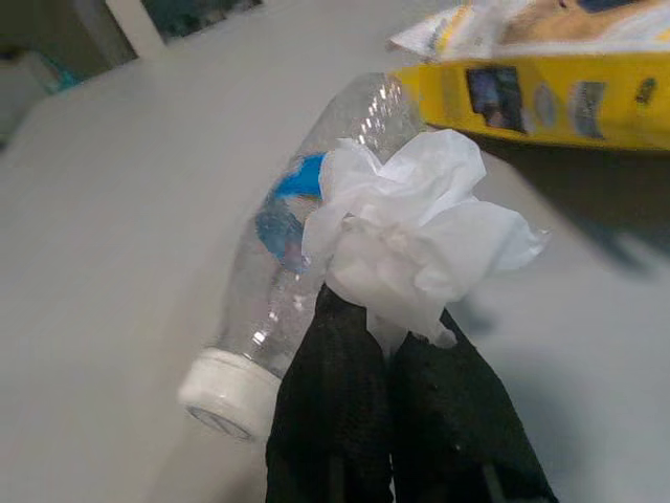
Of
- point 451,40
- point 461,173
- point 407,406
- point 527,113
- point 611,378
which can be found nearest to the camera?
point 407,406

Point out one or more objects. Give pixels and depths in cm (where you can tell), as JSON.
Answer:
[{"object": "yellow packet", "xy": [544, 88], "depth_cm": 15.1}, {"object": "clear plastic bottle", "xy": [274, 276]}, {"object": "crumpled white tissue", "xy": [410, 239], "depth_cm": 7.5}]

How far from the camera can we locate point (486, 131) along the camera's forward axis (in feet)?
0.622

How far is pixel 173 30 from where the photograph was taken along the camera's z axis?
942mm

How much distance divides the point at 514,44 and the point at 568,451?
0.144 m

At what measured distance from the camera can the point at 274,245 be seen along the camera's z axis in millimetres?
142

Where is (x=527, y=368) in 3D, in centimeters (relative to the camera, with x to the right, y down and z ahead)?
(5.7, 3.5, 13.0)

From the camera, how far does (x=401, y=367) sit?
2.68 inches

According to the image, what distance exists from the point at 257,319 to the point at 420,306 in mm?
68

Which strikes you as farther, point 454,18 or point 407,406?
point 454,18

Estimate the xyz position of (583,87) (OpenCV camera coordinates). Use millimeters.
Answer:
(78, -53, 136)

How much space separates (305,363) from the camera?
0.067 meters

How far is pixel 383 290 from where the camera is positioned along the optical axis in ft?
0.241

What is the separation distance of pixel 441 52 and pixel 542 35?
61mm

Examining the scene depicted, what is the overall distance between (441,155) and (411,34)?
183 millimetres

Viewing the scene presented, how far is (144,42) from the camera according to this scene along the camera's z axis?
90.3cm

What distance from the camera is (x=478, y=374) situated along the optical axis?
65 mm

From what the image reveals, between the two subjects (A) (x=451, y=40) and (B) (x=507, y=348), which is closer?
(B) (x=507, y=348)
